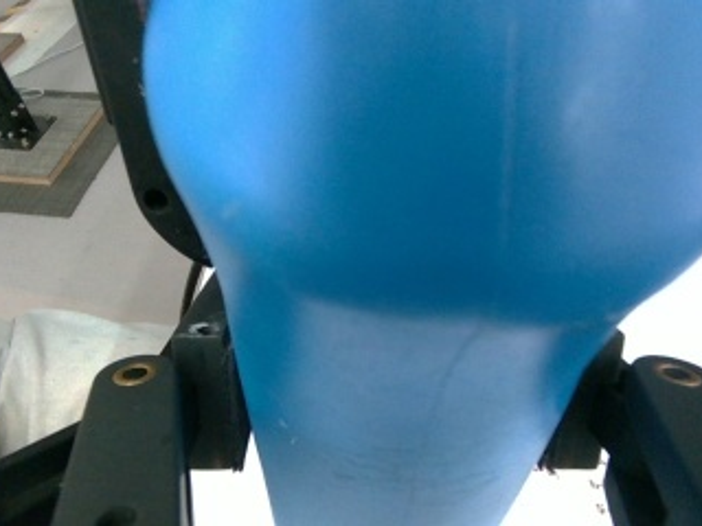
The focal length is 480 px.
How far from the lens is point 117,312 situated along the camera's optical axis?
3.528 feet

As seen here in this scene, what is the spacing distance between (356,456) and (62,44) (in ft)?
7.530

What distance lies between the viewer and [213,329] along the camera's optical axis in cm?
7.6

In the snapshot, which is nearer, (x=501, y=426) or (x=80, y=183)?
(x=501, y=426)

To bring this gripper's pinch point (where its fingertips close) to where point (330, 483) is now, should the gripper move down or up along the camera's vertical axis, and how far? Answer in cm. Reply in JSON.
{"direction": "down", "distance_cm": 2.8}

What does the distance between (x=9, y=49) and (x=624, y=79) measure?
2.319 m

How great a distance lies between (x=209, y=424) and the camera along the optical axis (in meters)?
0.077

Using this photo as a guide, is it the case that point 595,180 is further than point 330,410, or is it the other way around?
point 330,410

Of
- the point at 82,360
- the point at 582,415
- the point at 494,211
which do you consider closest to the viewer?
the point at 494,211

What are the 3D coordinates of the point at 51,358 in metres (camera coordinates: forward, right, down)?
(0.391, -0.253, 0.081)

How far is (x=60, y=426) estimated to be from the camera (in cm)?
37.3

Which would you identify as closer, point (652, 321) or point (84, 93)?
point (652, 321)

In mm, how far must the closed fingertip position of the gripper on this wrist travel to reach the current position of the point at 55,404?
374

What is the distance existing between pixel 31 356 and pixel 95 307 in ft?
2.516

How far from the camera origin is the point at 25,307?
107.1 cm

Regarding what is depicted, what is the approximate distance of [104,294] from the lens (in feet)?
3.620

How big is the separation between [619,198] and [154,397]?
0.197 ft

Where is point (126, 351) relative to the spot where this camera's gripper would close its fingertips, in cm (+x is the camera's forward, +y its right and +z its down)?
(29.9, -20.2, 7.2)

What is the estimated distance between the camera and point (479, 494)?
0.253 ft

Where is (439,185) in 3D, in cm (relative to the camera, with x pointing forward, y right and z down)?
(3.9, 0.7, -0.6)

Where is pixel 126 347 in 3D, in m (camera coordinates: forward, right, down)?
(0.415, -0.200, 0.075)

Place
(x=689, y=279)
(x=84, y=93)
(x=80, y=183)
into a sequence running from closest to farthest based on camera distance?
(x=689, y=279) → (x=80, y=183) → (x=84, y=93)

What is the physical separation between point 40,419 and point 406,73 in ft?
1.449

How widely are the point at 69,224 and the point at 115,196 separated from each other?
0.144 m

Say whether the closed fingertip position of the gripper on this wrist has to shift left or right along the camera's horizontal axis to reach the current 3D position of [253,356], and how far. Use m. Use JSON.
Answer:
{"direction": "left", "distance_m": 0.016}

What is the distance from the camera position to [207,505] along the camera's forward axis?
0.229 metres

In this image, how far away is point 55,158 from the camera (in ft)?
4.446
